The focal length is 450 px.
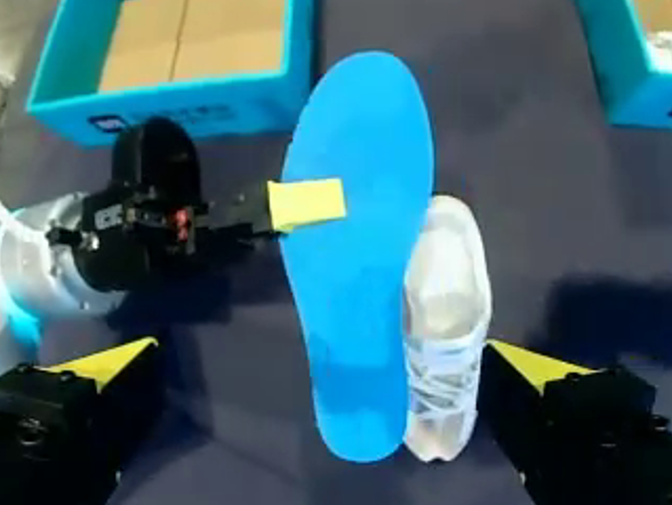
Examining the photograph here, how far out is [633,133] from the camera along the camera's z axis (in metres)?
0.494

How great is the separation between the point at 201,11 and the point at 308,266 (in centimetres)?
55.9

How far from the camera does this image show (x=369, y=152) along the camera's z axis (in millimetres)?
245

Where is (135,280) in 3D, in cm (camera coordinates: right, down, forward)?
(-12.5, 2.1, 26.0)

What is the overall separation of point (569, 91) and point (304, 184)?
469 millimetres

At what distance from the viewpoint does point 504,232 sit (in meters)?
0.505

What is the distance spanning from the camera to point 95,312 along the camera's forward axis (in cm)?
30.1

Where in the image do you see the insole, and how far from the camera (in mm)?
[357,249], 245 mm

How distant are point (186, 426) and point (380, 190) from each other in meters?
0.444

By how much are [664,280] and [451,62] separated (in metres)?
0.415

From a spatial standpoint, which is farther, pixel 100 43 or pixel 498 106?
pixel 100 43

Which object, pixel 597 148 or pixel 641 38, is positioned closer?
pixel 641 38

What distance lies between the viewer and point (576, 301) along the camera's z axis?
482 mm

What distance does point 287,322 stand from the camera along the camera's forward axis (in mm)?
526

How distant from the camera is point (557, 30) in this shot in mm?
529

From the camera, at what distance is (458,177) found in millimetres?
522

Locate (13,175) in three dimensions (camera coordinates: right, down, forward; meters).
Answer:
(-0.566, -0.114, 0.622)

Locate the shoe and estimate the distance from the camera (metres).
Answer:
[445, 325], 0.423 metres

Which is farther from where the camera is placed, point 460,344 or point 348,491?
point 348,491
